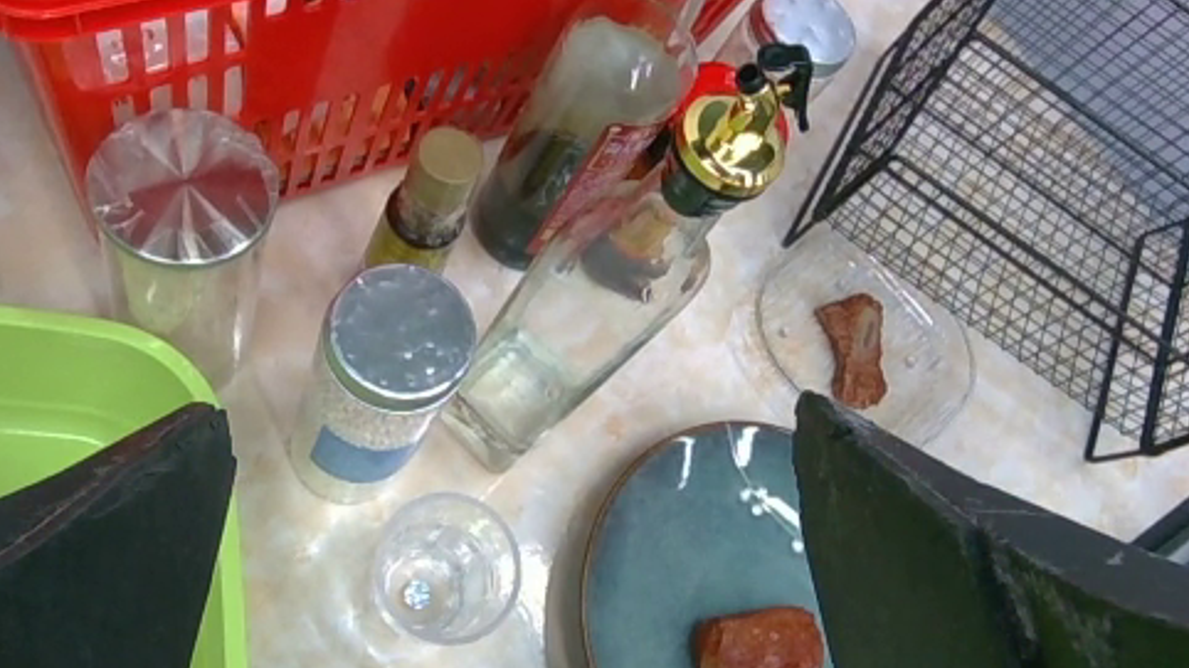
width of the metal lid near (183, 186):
68 millimetres.
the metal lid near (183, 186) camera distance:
357 millimetres.
